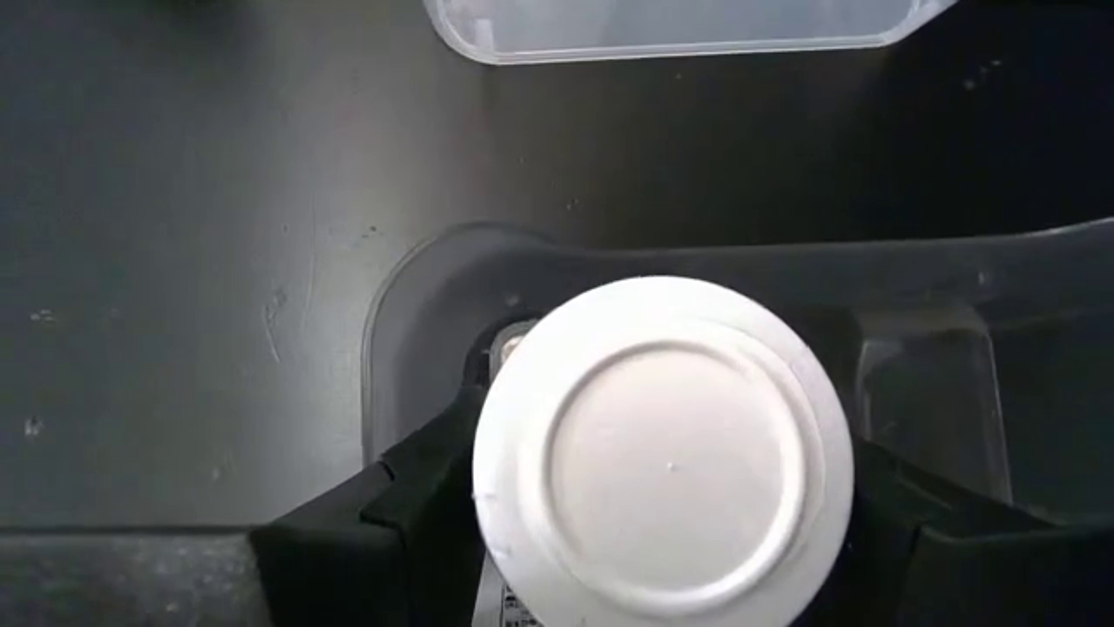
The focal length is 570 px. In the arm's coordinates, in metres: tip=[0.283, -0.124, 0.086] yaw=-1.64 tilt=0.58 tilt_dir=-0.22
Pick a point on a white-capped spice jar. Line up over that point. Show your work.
White-capped spice jar: at (664, 471)
Going straight down, the gripper lands at: (614, 417)
Error right in the image ~ -0.002 m
Error up in the image ~ -0.008 m
Image right, in the arm's axes = (cos(yaw), sin(yaw)) = (cos(-1.64), sin(-1.64)) = (-0.069, -0.998)
Image up, in the arm's axes = (-sin(yaw), cos(yaw)) = (0.998, -0.069)
Move = error right * image right + error up * image up = -0.002 * (-0.069, -0.998) + (-0.008) * (0.998, -0.069) = (-0.008, 0.003) m
Target = tip + move = (0.283, -0.124) + (-0.008, 0.003) = (0.275, -0.121) m
Length of the move = sqrt((-0.008)**2 + 0.003**2) = 0.009 m
Lined up already (within 0.02 m)? 0.009 < 0.02, so yes
